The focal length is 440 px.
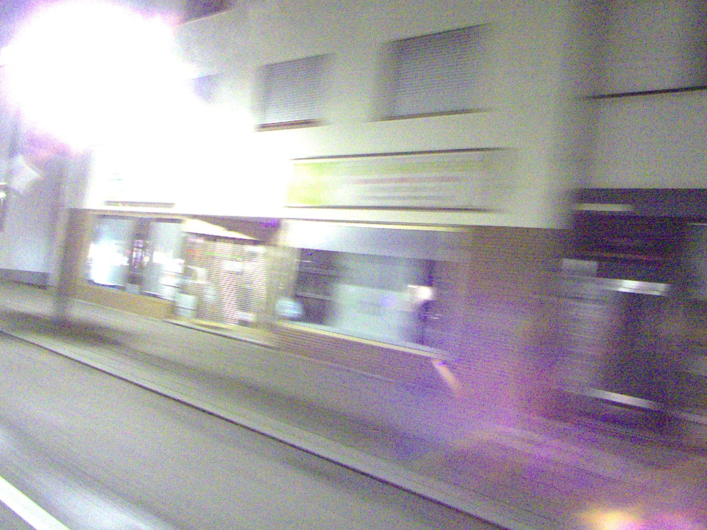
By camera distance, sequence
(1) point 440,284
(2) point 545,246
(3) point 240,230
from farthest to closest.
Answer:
(1) point 440,284, (3) point 240,230, (2) point 545,246

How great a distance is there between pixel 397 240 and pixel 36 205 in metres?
14.3

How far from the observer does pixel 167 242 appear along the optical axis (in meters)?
10.5

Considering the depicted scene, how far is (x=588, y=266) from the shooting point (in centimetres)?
815

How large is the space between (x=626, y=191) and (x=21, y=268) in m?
17.6

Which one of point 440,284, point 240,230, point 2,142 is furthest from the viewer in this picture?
point 2,142

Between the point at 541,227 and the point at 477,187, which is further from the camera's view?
the point at 477,187

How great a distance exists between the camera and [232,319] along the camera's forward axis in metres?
9.80

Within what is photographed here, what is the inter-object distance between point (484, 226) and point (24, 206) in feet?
51.6

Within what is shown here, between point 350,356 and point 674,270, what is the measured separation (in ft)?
17.7

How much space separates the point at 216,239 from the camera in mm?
9969

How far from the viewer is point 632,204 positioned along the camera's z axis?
224 inches

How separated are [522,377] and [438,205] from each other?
279 centimetres

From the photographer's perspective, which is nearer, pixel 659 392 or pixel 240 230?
pixel 659 392

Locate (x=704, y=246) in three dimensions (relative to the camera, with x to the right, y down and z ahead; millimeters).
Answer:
(4173, -211, 5434)

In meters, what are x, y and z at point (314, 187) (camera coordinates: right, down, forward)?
(-0.74, -1.41, 8.29)

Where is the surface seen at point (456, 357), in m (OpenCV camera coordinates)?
(1.56, 1.36, 6.68)

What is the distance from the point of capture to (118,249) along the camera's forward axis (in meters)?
11.3

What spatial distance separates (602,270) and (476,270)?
113 inches

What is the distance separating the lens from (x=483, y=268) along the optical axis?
6.66 meters

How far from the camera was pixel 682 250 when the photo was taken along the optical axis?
23.5 ft

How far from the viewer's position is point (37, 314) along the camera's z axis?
28.2ft
